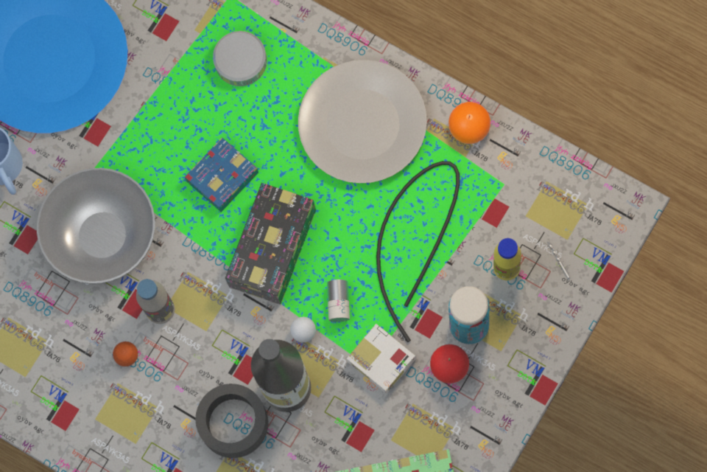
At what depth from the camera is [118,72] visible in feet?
11.657

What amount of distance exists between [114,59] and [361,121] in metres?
0.416

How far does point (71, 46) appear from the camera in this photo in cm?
357.9

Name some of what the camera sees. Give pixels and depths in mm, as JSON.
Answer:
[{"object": "bottle", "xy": [155, 301], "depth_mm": 3344}, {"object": "jar", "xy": [469, 315], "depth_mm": 3283}]

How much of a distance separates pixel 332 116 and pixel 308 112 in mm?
39

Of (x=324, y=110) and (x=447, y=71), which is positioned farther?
(x=447, y=71)

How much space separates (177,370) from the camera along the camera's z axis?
3.438 metres

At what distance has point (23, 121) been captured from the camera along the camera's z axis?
3.542 metres

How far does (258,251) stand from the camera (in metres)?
3.413

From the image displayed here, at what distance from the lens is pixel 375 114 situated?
352.0 centimetres

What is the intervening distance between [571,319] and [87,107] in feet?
2.784

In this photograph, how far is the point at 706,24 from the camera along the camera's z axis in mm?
4306

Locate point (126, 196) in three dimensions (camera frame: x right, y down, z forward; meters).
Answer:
(-0.361, -0.063, 3.491)

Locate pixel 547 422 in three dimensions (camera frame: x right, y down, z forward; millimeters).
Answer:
(365, 350, 4126)

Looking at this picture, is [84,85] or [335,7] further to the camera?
[335,7]

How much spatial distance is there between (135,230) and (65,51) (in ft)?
1.076

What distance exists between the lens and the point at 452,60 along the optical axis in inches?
169.95
